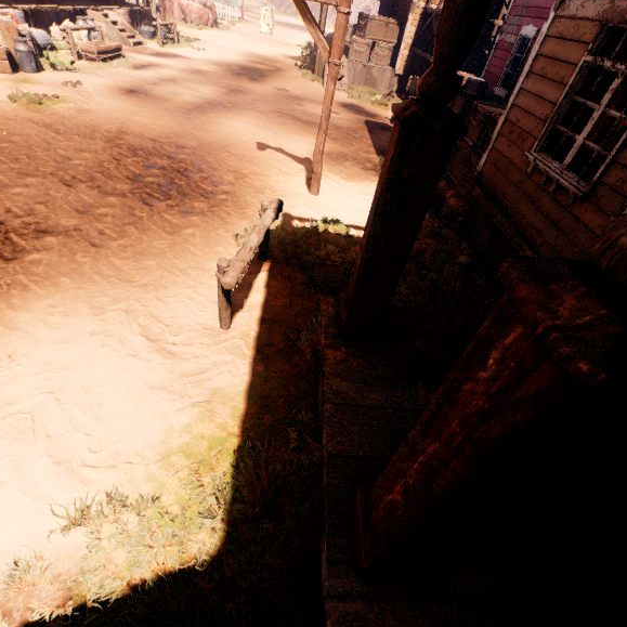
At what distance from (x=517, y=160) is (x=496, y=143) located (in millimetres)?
840

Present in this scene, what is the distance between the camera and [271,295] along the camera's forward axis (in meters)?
4.70

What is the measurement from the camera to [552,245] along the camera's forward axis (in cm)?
436

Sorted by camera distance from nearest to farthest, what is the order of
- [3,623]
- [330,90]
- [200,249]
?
[3,623] < [200,249] < [330,90]

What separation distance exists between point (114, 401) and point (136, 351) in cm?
64

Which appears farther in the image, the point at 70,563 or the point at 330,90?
the point at 330,90

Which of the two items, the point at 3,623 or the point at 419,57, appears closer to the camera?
the point at 3,623

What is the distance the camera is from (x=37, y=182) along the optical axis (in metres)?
5.93

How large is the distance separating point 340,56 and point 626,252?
21.7ft

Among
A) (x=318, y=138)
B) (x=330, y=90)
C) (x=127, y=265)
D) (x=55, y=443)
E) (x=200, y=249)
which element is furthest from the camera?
(x=318, y=138)

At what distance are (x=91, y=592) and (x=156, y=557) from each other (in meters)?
0.38

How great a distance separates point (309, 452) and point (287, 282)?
253 centimetres

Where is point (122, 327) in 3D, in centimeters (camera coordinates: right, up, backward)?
(-211, -16, -389)

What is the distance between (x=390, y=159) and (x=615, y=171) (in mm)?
3199

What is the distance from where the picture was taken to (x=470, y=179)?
647 centimetres

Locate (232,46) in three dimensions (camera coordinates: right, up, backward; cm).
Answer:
(-469, 1549, -2078)

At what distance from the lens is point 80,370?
134 inches

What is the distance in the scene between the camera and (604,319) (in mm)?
623

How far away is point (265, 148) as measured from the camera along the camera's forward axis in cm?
893

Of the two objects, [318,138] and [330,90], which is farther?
[318,138]

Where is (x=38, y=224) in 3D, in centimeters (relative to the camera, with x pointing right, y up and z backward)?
(-392, 126, -508)

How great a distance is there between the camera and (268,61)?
1898 cm

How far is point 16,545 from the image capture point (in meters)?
2.34
